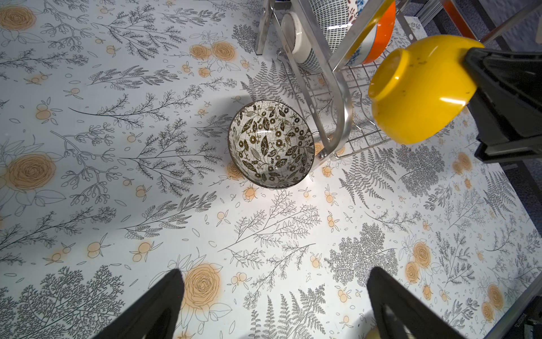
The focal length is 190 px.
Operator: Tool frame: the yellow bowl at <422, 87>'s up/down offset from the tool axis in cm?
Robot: Up: 7.1 cm
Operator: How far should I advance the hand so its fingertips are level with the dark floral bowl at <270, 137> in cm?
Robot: 22.6 cm
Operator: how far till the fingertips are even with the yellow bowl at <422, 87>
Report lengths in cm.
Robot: 12.9 cm
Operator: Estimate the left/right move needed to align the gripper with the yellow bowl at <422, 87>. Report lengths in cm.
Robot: Right: 14.0 cm
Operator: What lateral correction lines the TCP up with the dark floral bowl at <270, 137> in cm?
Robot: Left: 0.6 cm
